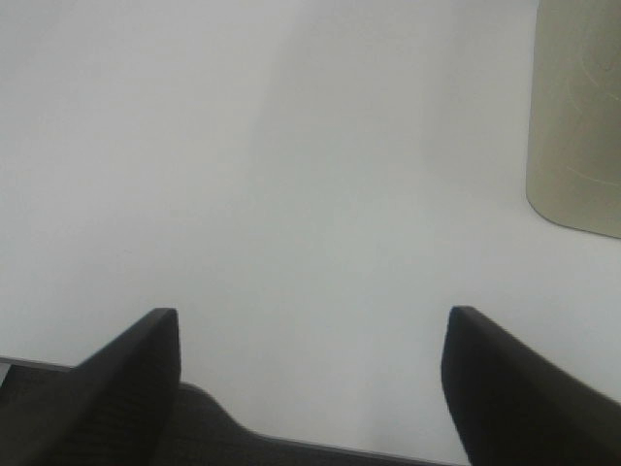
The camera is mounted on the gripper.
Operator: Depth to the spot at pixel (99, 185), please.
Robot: 41.2cm
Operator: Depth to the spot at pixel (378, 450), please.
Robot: 31.1cm
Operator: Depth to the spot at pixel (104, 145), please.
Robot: 43.6cm
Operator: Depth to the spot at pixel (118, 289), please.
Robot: 36.4cm
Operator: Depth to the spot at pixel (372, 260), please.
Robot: 38.3cm
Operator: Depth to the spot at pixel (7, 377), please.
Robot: 34.5cm
